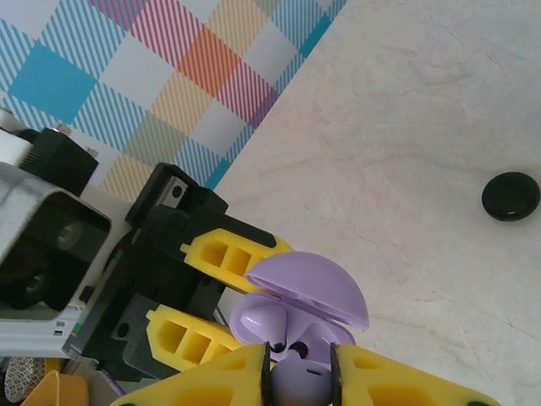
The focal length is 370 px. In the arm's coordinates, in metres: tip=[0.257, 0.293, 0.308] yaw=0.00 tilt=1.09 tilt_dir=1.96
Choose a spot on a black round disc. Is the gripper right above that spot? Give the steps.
Black round disc: pixel (511, 195)
Going straight down, the gripper lands at: (300, 364)
Offset right in the picture ≈ 0.050 m
Offset up in the picture ≈ 0.176 m
Picture right, in the arm's axes = (cos(yaw), sin(yaw)) = (cos(0.00), sin(0.00)) = (1.000, 0.000)
Picture up, in the arm's axes = (-sin(yaw), cos(yaw)) = (0.000, 1.000)
Move = offset right × picture right + offset up × picture up = 0.050 × (1.000, 0.000) + 0.176 × (0.000, 1.000) = (0.050, 0.176) m
Target = tip + move = (0.257, 0.293) + (0.050, 0.176) = (0.307, 0.469) m
Distance to move = √(0.050² + 0.176²) = 0.183 m
Lined up (within 0.02 m)? 0.183 ≥ 0.02, so no
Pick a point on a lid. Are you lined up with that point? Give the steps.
Lid: pixel (308, 281)
Going straight down, the gripper lands at: (300, 364)
Offset right in the picture ≈ -0.010 m (as if seen from straight overhead; perspective puts the point's pixel right of the landing spot)
Offset up in the picture ≈ 0.030 m
Picture right, in the arm's axes = (cos(yaw), sin(yaw)) = (cos(0.00), sin(0.00)) = (1.000, 0.000)
Picture up, in the arm's axes = (-sin(yaw), cos(yaw)) = (0.000, 1.000)
Move = offset right × picture right + offset up × picture up = -0.010 × (1.000, 0.000) + 0.030 × (0.000, 1.000) = (-0.010, 0.030) m
Target = tip + move = (0.257, 0.293) + (-0.010, 0.030) = (0.247, 0.323) m
Distance to move = √((-0.010)² + 0.030²) = 0.032 m
Lined up (within 0.02 m)? 0.032 ≥ 0.02, so no
